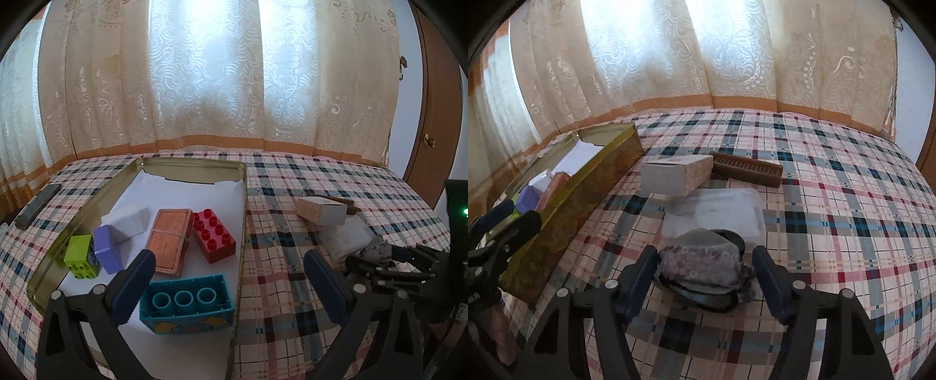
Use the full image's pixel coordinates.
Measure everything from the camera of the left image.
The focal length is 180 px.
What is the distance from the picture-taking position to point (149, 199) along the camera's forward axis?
0.259 metres

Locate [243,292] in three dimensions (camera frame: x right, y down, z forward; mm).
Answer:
(14, 90, 157)

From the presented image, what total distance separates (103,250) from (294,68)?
48.1 centimetres

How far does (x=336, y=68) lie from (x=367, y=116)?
0.172 m

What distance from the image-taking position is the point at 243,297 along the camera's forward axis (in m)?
0.153

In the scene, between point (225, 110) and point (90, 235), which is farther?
point (225, 110)

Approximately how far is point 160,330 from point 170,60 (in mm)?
464

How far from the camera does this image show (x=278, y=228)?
23.0 centimetres

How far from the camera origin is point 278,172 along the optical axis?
1.206ft

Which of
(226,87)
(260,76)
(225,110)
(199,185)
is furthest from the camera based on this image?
(225,110)

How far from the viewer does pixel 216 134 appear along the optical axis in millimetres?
440

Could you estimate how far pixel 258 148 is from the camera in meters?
0.457

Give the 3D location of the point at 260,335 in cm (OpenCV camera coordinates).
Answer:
(2.7, 11.7, 12.1)

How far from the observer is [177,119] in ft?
1.330

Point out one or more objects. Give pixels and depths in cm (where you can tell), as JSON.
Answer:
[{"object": "teal brick", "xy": [187, 304]}, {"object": "wooden door", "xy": [433, 117]}, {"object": "red brick", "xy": [215, 238], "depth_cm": 18.3}, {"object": "green brick", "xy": [79, 256], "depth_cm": 12.6}, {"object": "white box", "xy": [127, 221], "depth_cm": 18.3}, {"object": "gold tin", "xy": [187, 161], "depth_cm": 29.1}]

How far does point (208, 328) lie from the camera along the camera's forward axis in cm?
11.3

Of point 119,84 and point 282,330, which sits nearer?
point 282,330

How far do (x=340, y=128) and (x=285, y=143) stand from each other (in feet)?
0.586
